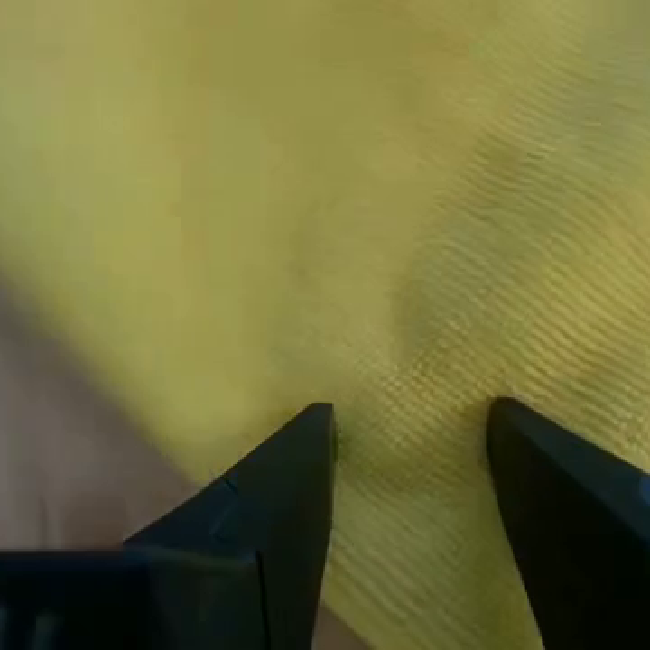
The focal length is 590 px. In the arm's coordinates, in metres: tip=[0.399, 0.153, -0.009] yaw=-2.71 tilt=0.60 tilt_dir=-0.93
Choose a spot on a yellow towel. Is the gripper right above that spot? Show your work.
Yellow towel: pixel (403, 208)
Where the gripper would land: (419, 427)
Error right in the image ~ -0.002 m
Error up in the image ~ 0.042 m
Image right, in the arm's axes = (cos(yaw), sin(yaw)) = (cos(-2.71), sin(-2.71)) = (-0.908, -0.418)
Image up, in the arm's axes = (-sin(yaw), cos(yaw)) = (0.418, -0.908)
Move = error right * image right + error up * image up = -0.002 * (-0.908, -0.418) + 0.042 * (0.418, -0.908) = (0.019, -0.037) m
Target = tip + move = (0.399, 0.153) + (0.019, -0.037) = (0.418, 0.116) m
Distance to move = sqrt(0.019**2 + (-0.037)**2) = 0.042 m
Lined up (within 0.02 m)? 0.042 >= 0.02, so no
